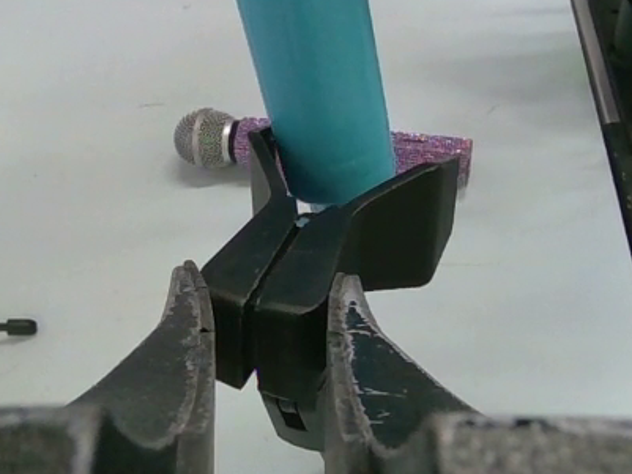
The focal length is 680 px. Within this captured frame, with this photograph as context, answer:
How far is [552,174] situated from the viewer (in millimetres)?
516

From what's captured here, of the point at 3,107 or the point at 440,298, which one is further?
the point at 3,107

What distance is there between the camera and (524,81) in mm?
569

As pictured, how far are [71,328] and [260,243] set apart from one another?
41.3cm

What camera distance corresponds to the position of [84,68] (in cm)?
68.1

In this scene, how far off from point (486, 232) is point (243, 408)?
0.441m

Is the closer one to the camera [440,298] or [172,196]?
[440,298]

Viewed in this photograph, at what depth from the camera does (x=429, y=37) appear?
2.027 feet

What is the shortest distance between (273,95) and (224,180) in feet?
1.315

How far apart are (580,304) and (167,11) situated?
0.504 m

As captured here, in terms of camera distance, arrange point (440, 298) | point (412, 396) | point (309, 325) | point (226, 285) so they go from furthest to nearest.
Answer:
1. point (440, 298)
2. point (226, 285)
3. point (309, 325)
4. point (412, 396)

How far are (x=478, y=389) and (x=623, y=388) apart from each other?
0.283 ft

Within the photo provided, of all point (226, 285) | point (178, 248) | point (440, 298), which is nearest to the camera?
point (226, 285)

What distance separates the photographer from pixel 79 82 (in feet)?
2.199

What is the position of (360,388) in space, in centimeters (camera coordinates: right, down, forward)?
(0.5, 1.9, 8.5)

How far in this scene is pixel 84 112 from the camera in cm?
64.3

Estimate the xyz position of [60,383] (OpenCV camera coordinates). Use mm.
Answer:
(-186, 106, 490)

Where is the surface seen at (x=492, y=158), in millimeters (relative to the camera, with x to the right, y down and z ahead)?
(137, -62, 532)

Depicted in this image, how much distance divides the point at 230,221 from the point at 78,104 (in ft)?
0.756

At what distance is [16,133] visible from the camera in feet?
2.117

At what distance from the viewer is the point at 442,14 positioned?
0.631 meters

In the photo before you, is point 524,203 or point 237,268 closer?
point 237,268

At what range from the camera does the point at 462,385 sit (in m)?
0.442
